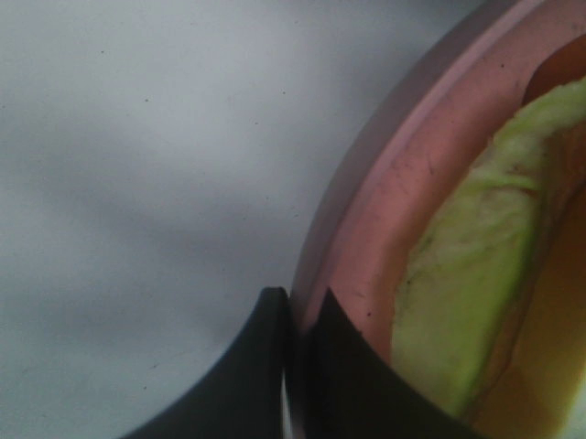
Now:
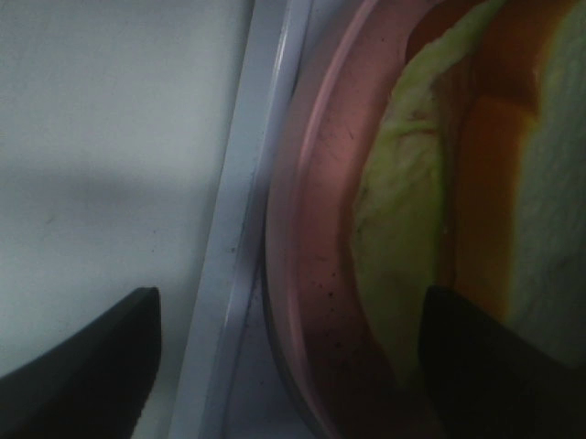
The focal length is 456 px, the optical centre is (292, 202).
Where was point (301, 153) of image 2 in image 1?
moved
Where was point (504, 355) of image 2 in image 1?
on the gripper
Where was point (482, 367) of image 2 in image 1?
on the gripper
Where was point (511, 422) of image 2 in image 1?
on the gripper
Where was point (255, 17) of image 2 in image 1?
out of view
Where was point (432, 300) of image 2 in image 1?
on the gripper
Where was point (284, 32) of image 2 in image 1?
out of view
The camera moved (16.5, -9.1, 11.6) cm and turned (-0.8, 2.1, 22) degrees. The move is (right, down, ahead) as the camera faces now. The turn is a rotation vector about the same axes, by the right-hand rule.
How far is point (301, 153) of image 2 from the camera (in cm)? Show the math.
Match in image 1: it moved, so can't triangulate
Depth by eye ≈ 10.8 cm
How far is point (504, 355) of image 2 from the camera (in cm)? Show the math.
Match in image 1: it moves with the camera, so can't triangulate
Depth by eye ≈ 8.4 cm
